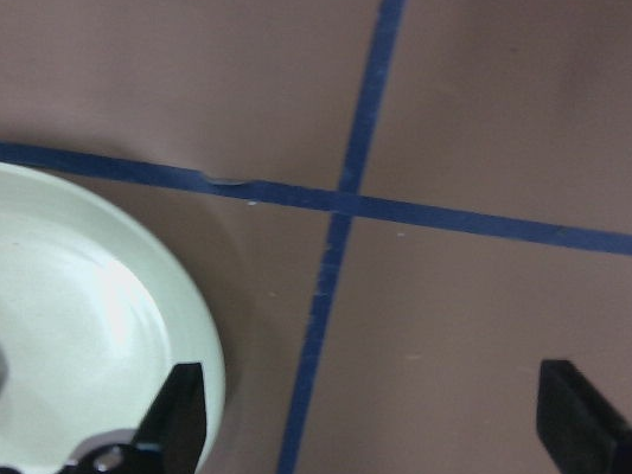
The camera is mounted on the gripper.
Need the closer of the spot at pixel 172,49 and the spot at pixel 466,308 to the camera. spot at pixel 172,49
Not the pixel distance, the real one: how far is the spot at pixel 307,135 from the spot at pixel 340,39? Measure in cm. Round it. 4
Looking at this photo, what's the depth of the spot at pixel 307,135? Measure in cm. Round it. 23
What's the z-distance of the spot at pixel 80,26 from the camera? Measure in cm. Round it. 22
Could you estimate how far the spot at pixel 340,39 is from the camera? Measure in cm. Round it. 22
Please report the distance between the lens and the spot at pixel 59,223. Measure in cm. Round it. 23
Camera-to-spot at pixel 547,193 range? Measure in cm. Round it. 24
